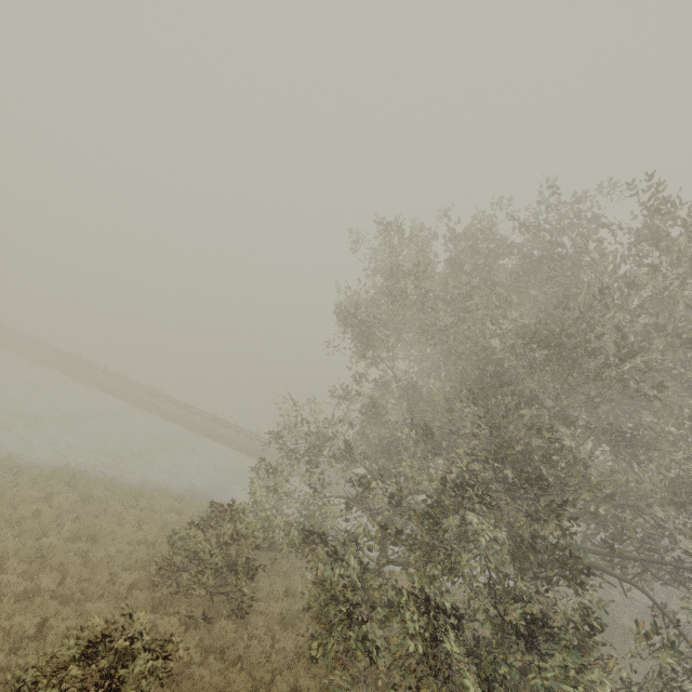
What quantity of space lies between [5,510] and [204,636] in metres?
7.02

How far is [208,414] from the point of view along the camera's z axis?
3303cm

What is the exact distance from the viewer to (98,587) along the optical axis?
31.5ft

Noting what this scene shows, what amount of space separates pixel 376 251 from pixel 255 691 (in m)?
12.0

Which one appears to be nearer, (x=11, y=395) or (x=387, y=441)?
(x=387, y=441)

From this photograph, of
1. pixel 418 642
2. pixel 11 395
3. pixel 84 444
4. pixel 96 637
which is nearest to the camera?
pixel 96 637

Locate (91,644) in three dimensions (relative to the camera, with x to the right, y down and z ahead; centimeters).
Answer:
(-409, 480, 555)

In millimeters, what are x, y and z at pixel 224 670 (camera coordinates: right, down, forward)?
(-3120, 8334, 8875)

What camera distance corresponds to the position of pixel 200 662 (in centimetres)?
884

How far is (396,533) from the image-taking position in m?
7.71

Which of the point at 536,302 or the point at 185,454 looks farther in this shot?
the point at 185,454

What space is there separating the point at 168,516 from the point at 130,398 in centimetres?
1925

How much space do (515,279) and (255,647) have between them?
1244cm

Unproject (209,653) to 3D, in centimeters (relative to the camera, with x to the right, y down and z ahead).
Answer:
(-359, 808, 909)

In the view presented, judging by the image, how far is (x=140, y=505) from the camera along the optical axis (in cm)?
1407

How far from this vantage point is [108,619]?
20.8ft

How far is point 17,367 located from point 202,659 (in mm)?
28923

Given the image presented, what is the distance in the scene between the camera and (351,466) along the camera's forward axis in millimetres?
12336

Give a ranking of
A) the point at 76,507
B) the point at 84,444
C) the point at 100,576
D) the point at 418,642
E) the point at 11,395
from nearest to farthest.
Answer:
the point at 418,642
the point at 100,576
the point at 76,507
the point at 84,444
the point at 11,395

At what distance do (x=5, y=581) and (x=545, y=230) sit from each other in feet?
52.3

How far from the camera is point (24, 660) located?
703cm

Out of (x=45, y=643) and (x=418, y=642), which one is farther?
(x=45, y=643)

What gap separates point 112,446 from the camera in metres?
19.7
